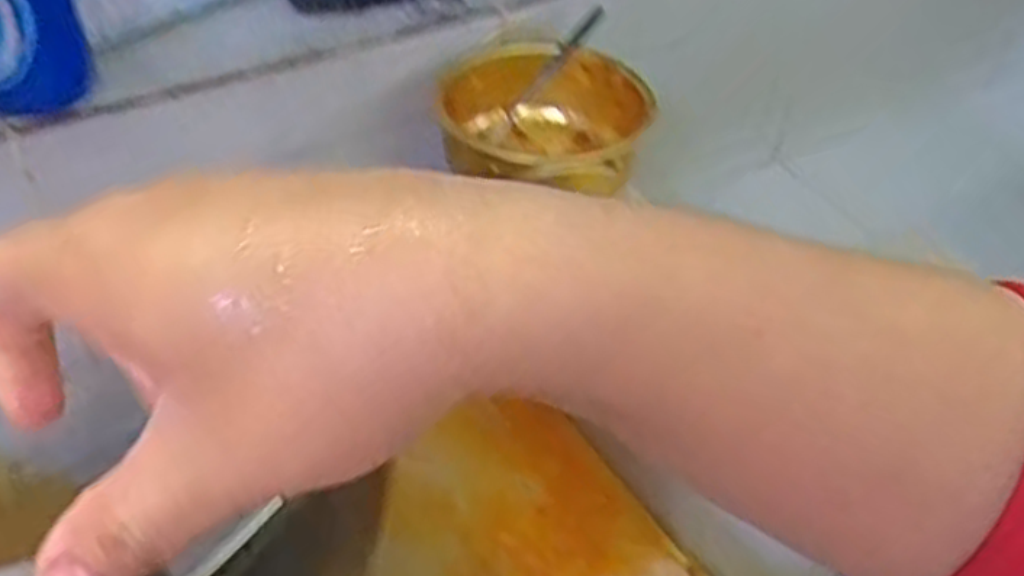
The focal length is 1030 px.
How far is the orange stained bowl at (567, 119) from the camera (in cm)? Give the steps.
Endpoints: (436, 87), (654, 120)
Real span: about 17.9 cm
Apparent span = sqrt((654 - 436)^2 + (120 - 87)^2) = 220 px
Depth = focal length * real span / apparent span = 1030 * 17.9 / 220 = 83.8 cm
